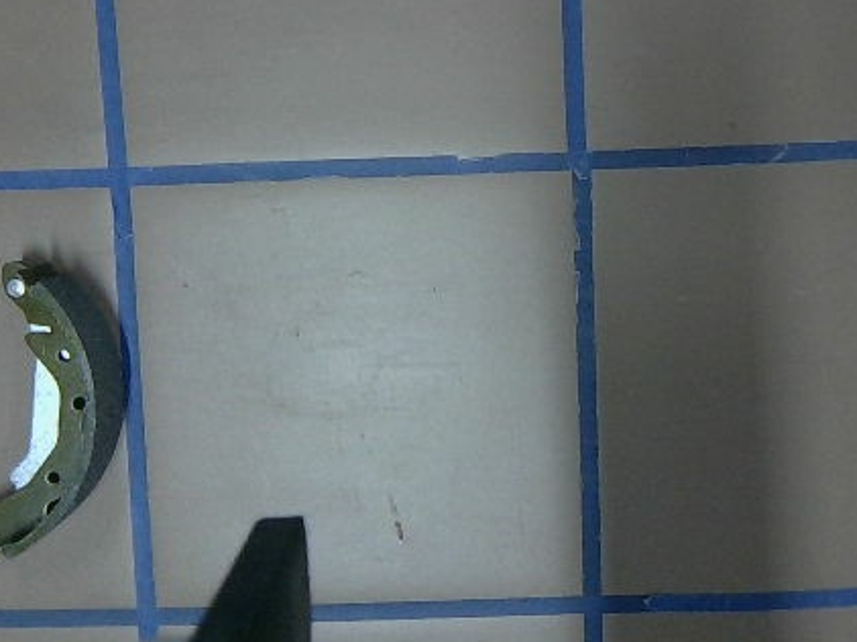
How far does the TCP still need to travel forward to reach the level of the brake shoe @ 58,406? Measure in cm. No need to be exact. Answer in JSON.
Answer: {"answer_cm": 32}
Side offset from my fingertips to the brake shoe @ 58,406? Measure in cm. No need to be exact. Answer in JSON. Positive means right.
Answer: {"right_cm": -25}
